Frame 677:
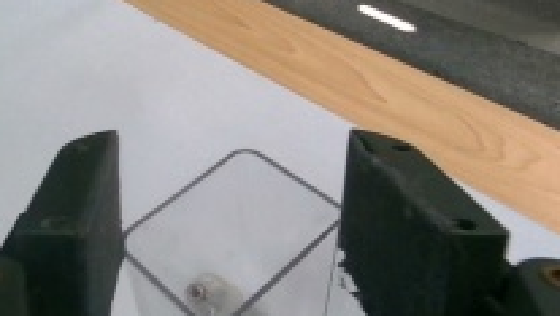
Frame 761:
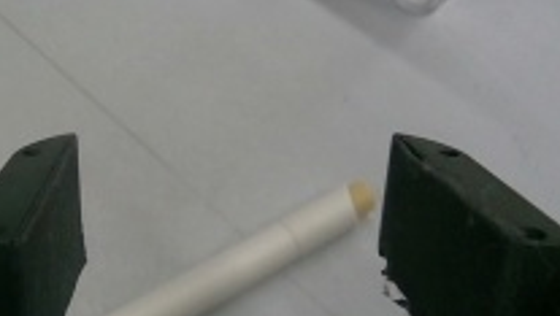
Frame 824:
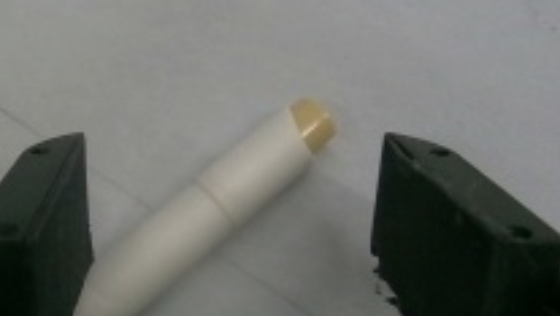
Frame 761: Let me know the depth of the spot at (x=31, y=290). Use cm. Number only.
6.9
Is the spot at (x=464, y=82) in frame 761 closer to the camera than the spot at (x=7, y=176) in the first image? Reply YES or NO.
YES.
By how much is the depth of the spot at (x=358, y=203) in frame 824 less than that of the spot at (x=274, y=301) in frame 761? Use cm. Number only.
5.0
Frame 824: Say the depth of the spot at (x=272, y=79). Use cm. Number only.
12.9
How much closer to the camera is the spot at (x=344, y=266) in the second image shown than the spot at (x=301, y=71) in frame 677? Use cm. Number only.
25.9
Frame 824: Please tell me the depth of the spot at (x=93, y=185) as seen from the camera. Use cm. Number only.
11.7
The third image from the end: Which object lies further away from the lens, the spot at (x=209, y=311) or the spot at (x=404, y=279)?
spot at (x=209, y=311)
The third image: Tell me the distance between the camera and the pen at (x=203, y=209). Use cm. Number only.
11.3
